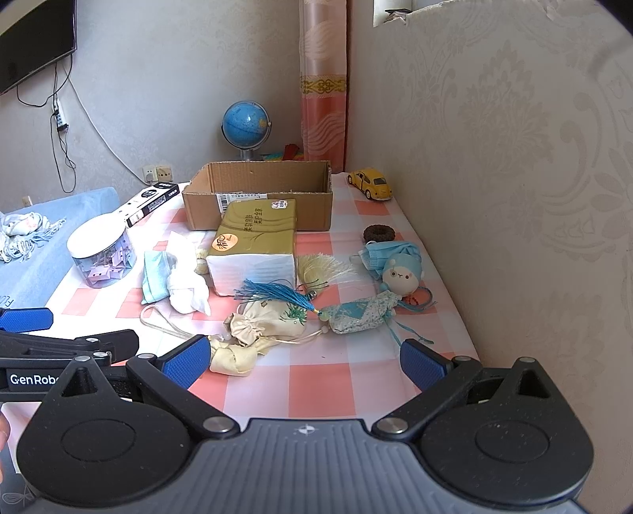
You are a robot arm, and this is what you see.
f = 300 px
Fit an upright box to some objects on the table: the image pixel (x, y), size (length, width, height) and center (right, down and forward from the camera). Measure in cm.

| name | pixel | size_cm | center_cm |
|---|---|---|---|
| beige drawstring pouch | [275, 319] | [7.3, 4.4, 3.3] | [-4.8, 6.6, 27.7] |

